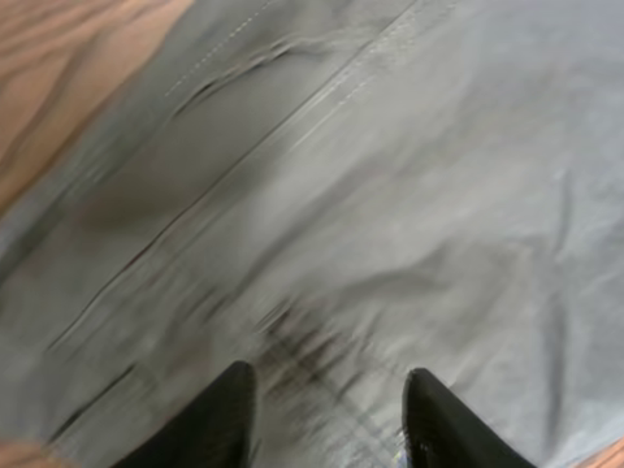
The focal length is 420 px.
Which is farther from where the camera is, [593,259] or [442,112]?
[593,259]

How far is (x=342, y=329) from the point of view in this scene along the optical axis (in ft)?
0.639

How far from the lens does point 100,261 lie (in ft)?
0.562

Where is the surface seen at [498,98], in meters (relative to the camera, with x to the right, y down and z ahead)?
(0.083, -0.060, 0.182)

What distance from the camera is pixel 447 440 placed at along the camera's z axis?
63mm

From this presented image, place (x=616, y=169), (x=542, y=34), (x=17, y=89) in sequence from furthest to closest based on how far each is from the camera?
(x=616, y=169)
(x=542, y=34)
(x=17, y=89)

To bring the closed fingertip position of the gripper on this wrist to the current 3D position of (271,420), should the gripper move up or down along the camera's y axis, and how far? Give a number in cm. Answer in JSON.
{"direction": "down", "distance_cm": 5.4}

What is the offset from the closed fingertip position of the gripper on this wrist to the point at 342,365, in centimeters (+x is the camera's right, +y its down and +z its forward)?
(1.1, 2.8, 10.4)

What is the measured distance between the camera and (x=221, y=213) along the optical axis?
175 millimetres

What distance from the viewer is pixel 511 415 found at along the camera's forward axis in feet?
0.731

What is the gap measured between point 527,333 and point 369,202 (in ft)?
0.367

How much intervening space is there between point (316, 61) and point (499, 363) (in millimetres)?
172

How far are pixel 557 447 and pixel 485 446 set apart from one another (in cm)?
22.9

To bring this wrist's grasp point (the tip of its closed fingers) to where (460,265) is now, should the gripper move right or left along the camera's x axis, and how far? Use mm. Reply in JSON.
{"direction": "right", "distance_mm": 67}

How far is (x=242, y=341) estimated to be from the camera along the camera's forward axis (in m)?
0.188

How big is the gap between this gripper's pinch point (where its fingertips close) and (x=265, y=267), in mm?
93

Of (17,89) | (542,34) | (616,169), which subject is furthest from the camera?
(616,169)

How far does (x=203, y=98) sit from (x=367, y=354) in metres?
0.134

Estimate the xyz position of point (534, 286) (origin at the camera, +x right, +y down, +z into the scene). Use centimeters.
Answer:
(11.3, 2.7, 20.7)

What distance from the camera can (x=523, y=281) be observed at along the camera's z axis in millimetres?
205

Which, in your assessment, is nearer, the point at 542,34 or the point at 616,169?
the point at 542,34

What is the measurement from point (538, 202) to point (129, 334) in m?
0.195

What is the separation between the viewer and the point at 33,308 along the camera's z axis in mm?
171

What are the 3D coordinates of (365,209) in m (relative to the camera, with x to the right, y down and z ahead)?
(0.024, -0.011, 0.184)

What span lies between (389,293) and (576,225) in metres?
0.101

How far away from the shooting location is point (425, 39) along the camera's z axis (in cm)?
17.2
